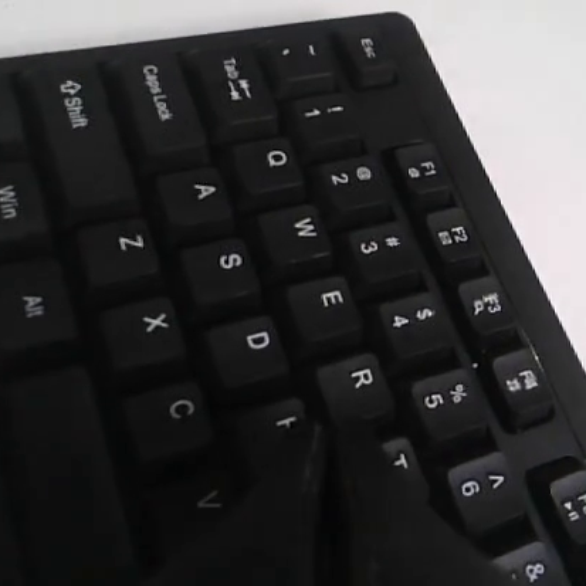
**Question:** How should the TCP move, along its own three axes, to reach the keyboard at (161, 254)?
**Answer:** left by 1.4 in; up by 1.2 in; forward by 1.8 in

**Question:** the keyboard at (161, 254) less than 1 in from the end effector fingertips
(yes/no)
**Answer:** no

